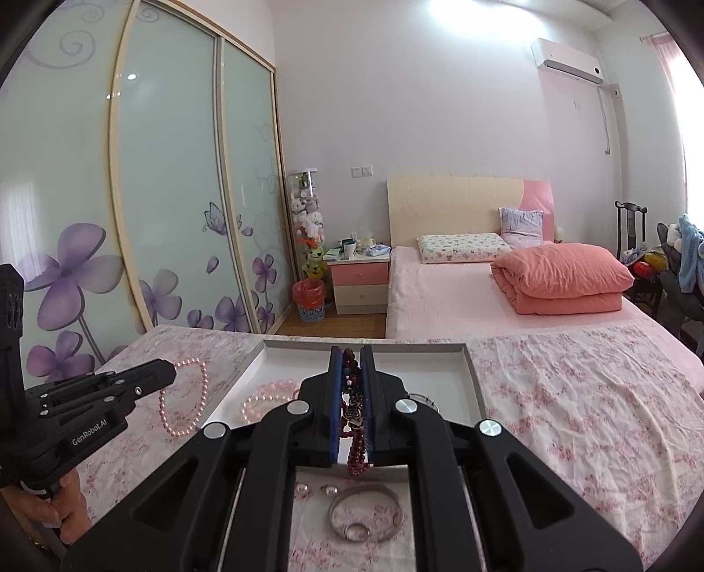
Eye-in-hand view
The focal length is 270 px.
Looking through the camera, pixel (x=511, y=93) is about 163 cm away.
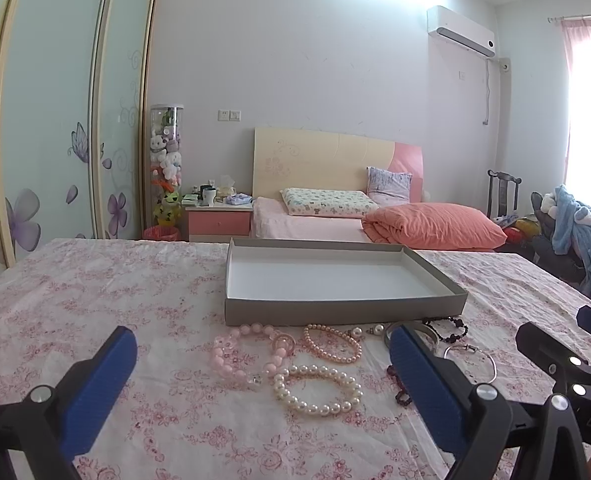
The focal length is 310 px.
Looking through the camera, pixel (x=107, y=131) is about 145 cm away.
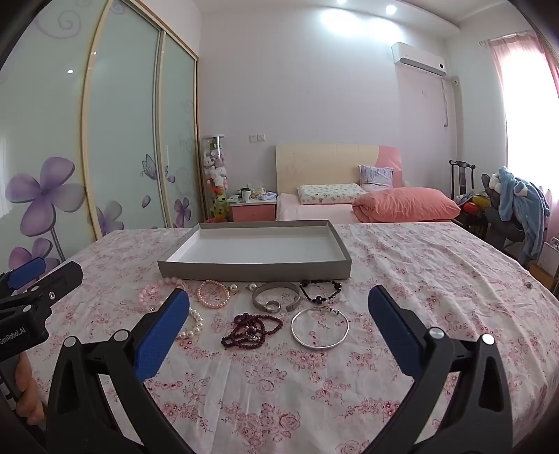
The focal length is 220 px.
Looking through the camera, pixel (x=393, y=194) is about 130 cm away.
